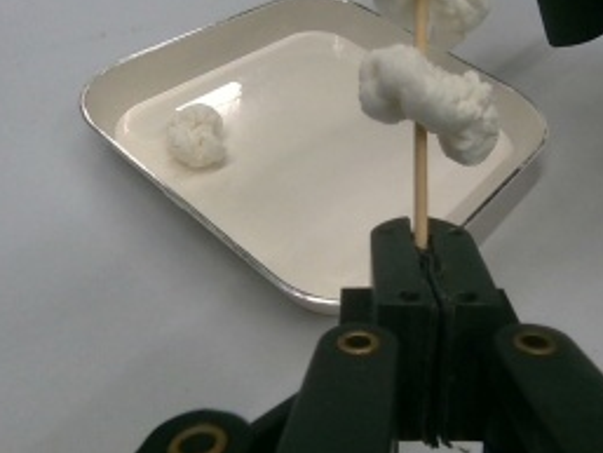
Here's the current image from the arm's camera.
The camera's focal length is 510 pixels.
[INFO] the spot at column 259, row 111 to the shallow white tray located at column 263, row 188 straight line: 48 mm
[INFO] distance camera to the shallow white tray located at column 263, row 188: 198 mm
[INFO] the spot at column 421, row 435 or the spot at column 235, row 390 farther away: the spot at column 235, row 390
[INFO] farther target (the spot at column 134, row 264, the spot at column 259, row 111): the spot at column 259, row 111
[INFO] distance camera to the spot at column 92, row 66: 245 mm
